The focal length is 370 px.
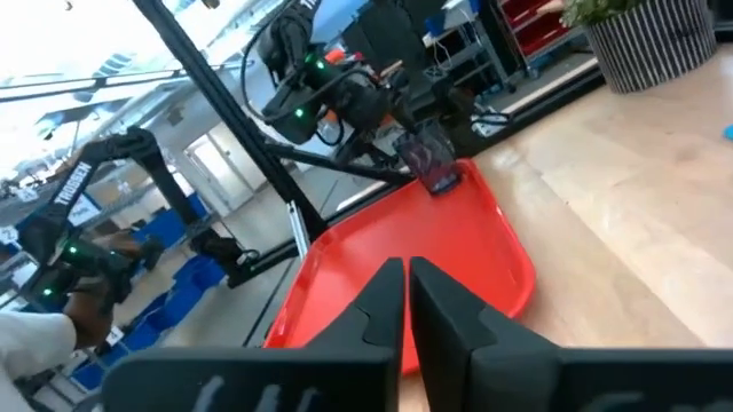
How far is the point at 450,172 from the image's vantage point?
61.3cm

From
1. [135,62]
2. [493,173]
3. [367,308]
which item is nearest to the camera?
[367,308]

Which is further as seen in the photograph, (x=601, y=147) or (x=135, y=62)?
(x=135, y=62)

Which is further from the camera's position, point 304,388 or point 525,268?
point 525,268

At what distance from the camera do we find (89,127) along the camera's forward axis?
3.931 meters

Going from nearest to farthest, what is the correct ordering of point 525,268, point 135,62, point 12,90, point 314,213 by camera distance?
point 525,268 < point 314,213 < point 12,90 < point 135,62

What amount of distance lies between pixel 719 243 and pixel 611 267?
6.9 cm

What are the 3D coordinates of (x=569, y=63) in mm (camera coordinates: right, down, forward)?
(1746, -1246, 3176)

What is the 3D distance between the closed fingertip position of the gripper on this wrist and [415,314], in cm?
1.7

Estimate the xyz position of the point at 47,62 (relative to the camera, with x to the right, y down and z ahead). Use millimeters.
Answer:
(-2921, -1315, 3319)

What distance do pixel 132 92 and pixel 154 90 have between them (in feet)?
0.720

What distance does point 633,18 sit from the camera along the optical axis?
0.470 m

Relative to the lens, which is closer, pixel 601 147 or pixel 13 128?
pixel 601 147

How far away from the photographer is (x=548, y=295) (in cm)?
31.0

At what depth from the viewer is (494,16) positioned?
3366mm

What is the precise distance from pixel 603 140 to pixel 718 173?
164 mm

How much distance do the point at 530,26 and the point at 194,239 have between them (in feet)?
11.657

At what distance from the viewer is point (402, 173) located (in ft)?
2.421

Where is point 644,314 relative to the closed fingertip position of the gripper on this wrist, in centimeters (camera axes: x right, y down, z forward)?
(17.8, 5.5, 14.0)

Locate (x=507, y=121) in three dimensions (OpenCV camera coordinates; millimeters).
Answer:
(253, -154, 667)

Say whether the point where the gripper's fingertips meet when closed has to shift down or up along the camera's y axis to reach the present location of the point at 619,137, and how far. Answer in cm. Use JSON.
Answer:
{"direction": "up", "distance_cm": 10.4}

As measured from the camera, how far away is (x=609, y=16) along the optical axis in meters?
0.483

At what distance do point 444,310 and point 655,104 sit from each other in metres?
0.547

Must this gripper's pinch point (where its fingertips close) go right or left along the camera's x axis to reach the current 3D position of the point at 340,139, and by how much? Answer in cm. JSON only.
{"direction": "left", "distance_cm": 5.4}

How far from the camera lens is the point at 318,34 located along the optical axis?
1.755 feet

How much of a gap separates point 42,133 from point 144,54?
127.7cm

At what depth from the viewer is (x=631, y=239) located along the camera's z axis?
1.011 feet
